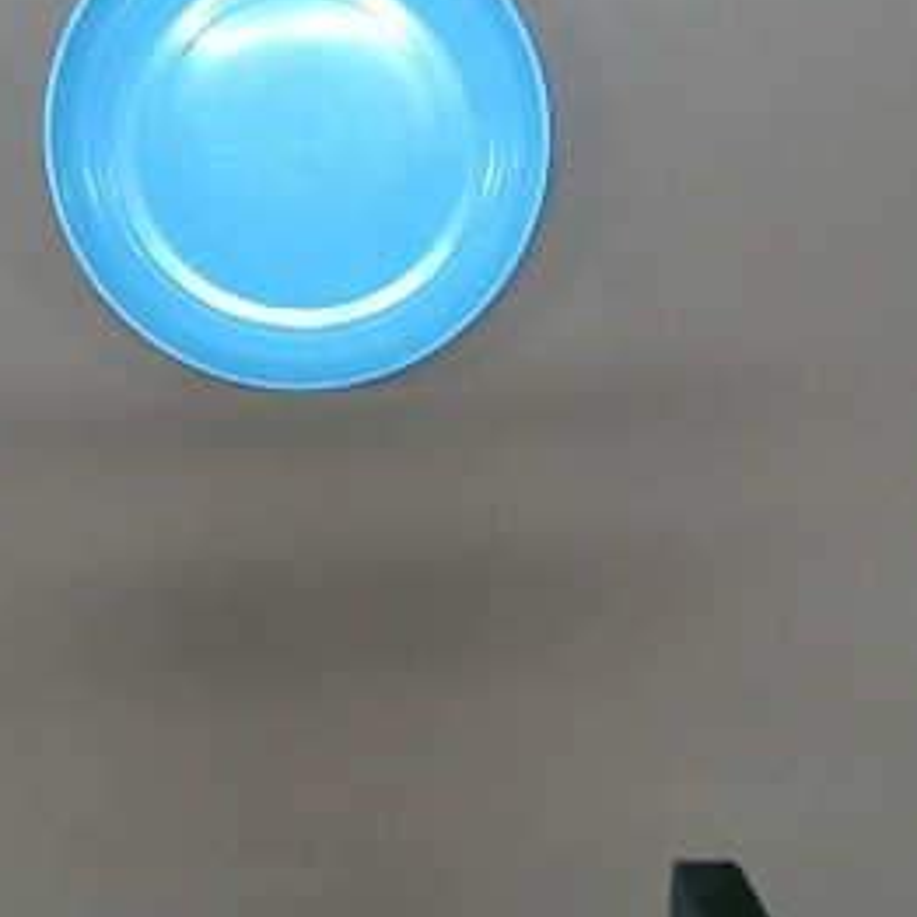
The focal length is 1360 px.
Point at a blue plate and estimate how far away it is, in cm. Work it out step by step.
Pixel: (299, 120)
Edges: (47, 134), (547, 134)
Size in pixels = 547 - 47 = 500 px
Physical size ≈ 19.6 cm
Depth = focal length · physical size / size in pixels = 1360 · 19.6 / 500 = 53.3 cm
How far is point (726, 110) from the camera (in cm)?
55.3
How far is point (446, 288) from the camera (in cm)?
55.3
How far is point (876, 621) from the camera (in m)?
0.60
